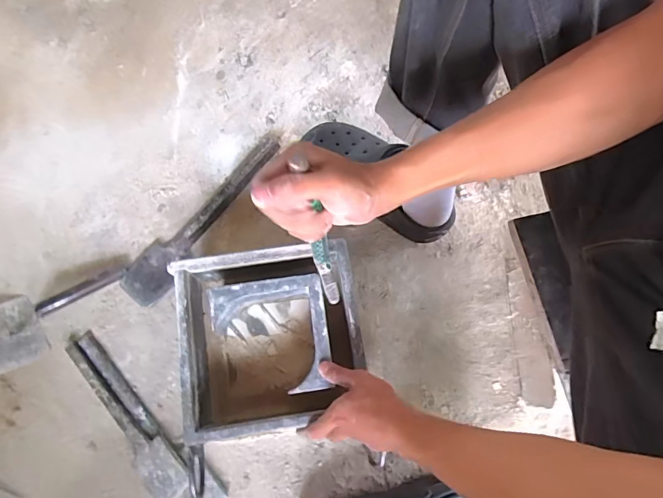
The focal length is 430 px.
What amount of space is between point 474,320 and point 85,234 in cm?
65.1

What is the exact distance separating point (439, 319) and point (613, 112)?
1.350 feet

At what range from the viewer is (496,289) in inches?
26.54

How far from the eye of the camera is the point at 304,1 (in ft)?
2.721

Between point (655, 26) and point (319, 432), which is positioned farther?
point (319, 432)

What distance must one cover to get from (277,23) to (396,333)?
613 millimetres

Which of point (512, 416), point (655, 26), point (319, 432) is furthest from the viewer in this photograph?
point (512, 416)

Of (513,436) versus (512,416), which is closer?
(513,436)

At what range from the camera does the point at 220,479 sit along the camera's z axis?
0.611 m

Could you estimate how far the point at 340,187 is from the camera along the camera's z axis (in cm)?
32.1

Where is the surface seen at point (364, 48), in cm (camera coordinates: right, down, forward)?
(6.2, -37.5, 79.8)

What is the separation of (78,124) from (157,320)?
1.235 ft

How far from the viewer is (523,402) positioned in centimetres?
62.2

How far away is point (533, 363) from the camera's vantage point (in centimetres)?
59.0

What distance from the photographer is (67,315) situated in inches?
26.86

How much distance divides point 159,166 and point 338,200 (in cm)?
50.9

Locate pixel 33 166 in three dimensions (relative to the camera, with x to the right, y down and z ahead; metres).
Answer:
(-0.508, -0.140, 0.727)

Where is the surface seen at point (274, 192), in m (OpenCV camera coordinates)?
(-0.042, -0.042, 0.316)

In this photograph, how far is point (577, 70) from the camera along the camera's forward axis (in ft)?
1.042

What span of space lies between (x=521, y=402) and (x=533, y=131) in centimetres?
44.0

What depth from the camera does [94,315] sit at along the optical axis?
26.84 inches

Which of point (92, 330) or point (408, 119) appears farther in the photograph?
point (92, 330)

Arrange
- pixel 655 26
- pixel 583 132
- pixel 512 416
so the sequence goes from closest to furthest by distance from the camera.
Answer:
pixel 655 26 < pixel 583 132 < pixel 512 416
